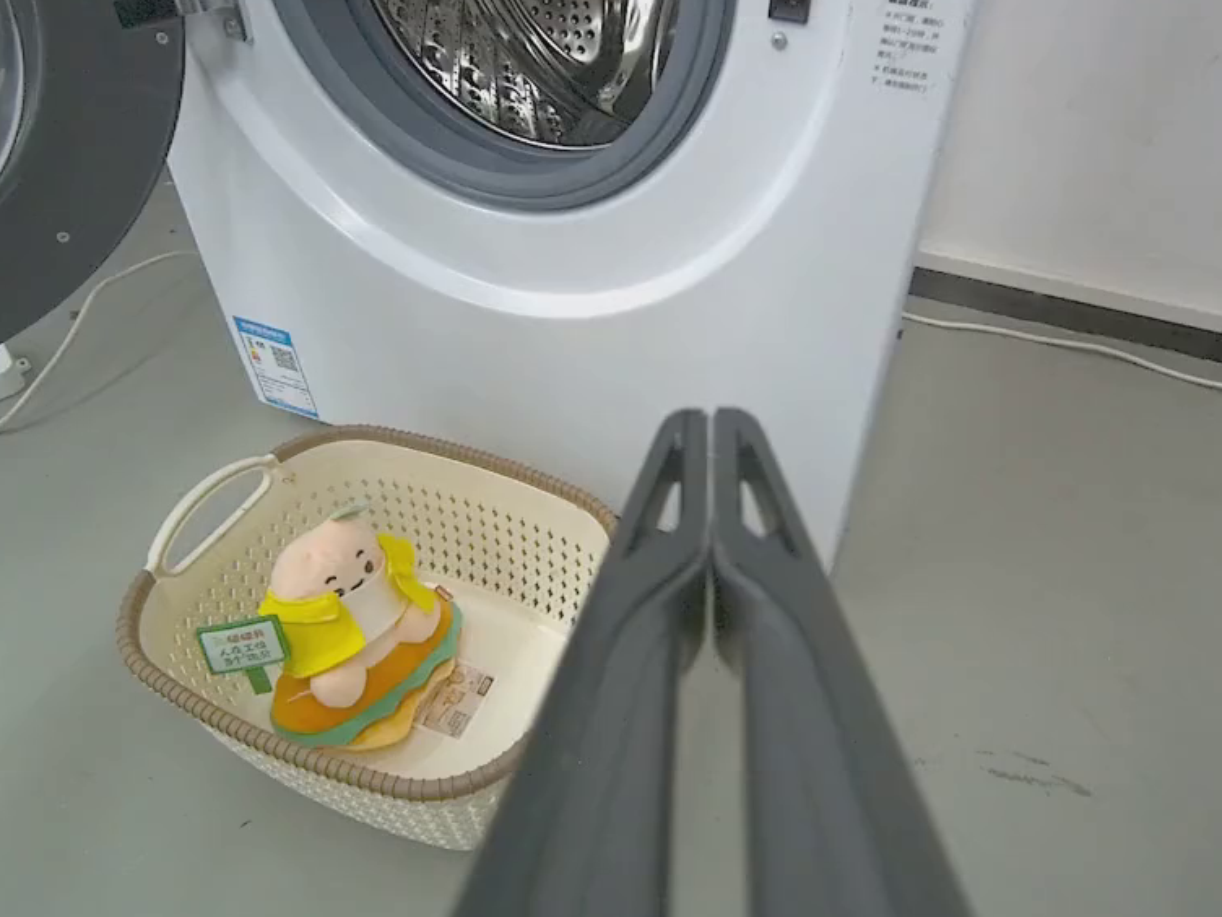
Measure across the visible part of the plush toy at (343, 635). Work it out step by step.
Actual size ≈ 13.9 cm
Endpoints: (269, 585), (429, 693)
Size in pixels = √((429 − 269)² + (693 − 585)²) = 193 px
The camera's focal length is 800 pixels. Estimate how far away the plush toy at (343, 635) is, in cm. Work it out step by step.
Depth = focal length × actual size ÷ size in pixels = 800 × 13.9 ÷ 193 = 57.6 cm
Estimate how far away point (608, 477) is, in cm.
69.8
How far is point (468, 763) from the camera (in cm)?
57.8
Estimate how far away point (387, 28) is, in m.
0.621
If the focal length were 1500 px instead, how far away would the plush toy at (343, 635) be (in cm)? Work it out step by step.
Depth = focal length × actual size ÷ size in pixels = 1500 × 13.9 ÷ 193 = 108.0 cm
